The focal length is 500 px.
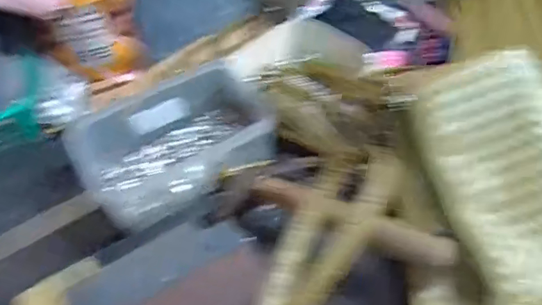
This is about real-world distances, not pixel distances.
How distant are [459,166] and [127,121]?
1.175ft

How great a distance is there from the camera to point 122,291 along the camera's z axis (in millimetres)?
372

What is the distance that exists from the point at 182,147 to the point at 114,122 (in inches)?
3.22

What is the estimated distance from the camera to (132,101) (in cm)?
56.4

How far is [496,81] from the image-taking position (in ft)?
1.308

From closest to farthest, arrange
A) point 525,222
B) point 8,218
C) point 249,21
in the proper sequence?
point 525,222 < point 8,218 < point 249,21

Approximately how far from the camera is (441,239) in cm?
38.1

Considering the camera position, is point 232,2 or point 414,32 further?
point 232,2

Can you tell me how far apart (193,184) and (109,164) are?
9.6 centimetres

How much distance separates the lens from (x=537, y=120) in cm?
39.1

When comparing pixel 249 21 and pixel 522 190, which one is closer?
pixel 522 190

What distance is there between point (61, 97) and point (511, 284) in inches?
21.41

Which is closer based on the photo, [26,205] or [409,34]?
[26,205]

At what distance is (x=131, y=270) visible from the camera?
38.6 centimetres

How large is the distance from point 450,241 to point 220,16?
0.576 meters

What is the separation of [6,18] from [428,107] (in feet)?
1.648

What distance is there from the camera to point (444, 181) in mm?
385

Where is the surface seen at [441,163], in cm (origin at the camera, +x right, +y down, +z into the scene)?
(13.4, 0.9, 38.9)

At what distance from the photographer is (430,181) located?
39.1 cm

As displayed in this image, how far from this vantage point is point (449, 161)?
388 mm

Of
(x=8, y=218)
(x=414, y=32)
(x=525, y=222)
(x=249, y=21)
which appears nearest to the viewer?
(x=525, y=222)

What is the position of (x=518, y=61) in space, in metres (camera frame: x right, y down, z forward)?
(0.203, -0.075, 0.408)

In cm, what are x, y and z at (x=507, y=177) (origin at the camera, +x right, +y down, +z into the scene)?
(18.1, 1.9, 38.0)
